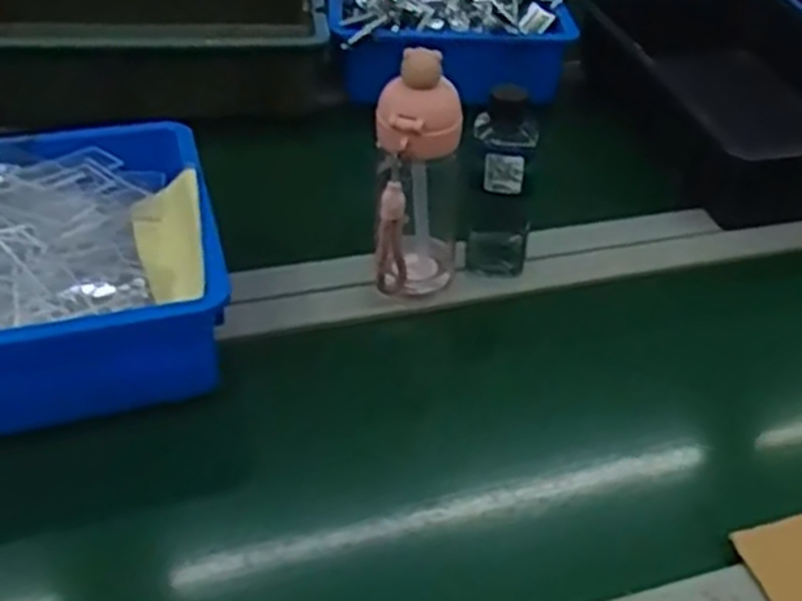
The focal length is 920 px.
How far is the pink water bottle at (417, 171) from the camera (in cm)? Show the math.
Endpoints: (419, 47), (419, 298)
True size ≈ 19.3 cm
Size in pixels = 298 − 47 = 251 px
Distance = focal length × true size / size in pixels = 920 × 19.3 / 251 = 70.7 cm
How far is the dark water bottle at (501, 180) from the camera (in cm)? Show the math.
Endpoints: (509, 84), (488, 276)
True size ≈ 16.1 cm
Size in pixels = √((509 − 488)² + (276 − 84)²) = 193 px
Distance = focal length × true size / size in pixels = 920 × 16.1 / 193 = 76.7 cm
